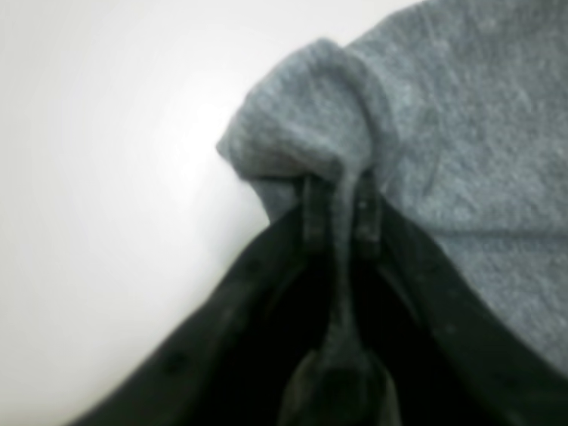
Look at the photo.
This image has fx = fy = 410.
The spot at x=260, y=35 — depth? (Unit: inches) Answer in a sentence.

The z-distance from the camera to the spot at x=260, y=35 is 4.8 in.

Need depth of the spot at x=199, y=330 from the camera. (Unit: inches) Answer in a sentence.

The depth of the spot at x=199, y=330 is 2.8 in.

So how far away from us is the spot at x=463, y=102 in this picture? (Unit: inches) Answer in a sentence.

In camera coordinates, the spot at x=463, y=102 has a depth of 4.8 in.

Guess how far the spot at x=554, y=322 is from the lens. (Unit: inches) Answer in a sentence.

The depth of the spot at x=554, y=322 is 4.8 in.

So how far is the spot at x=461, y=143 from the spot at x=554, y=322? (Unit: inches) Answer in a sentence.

The real-world distance between the spot at x=461, y=143 and the spot at x=554, y=322 is approximately 2.6 in.

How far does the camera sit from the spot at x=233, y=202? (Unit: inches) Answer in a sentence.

The photo places the spot at x=233, y=202 at a depth of 4.9 in.

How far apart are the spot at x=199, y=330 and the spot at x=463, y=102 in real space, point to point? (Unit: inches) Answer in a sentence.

The Euclidean distance from the spot at x=199, y=330 to the spot at x=463, y=102 measures 4.0 in.

